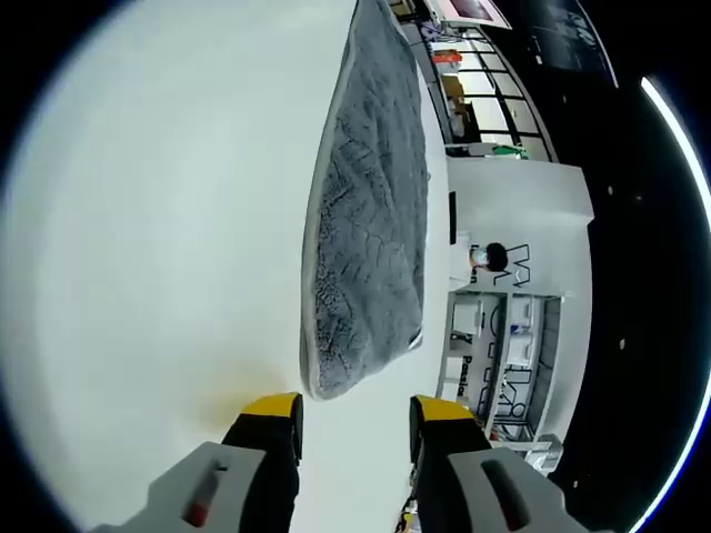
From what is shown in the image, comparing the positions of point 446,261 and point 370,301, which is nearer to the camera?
point 370,301

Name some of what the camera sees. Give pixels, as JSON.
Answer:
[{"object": "tabletop", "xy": [144, 222]}]

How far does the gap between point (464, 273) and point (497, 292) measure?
0.682 metres

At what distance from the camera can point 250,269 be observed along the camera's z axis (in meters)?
0.103

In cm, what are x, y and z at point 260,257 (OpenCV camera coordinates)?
(-4.8, -1.4, 10.9)

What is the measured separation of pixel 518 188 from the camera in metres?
2.291

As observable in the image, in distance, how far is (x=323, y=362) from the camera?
147 mm

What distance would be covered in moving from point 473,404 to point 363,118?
287.6 centimetres

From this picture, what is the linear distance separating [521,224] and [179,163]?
3099 mm

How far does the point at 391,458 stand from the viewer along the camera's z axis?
36.1 centimetres

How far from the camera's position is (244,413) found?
0.077 meters

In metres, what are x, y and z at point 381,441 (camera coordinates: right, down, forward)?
(0.036, 0.236, 0.294)

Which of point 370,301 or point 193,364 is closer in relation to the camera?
point 193,364

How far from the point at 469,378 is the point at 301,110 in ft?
9.043

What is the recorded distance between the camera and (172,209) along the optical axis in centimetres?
6.5

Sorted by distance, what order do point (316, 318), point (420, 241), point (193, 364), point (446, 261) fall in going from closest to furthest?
point (193, 364) < point (316, 318) < point (420, 241) < point (446, 261)

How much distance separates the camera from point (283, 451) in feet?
0.204

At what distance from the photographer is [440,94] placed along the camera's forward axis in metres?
1.642
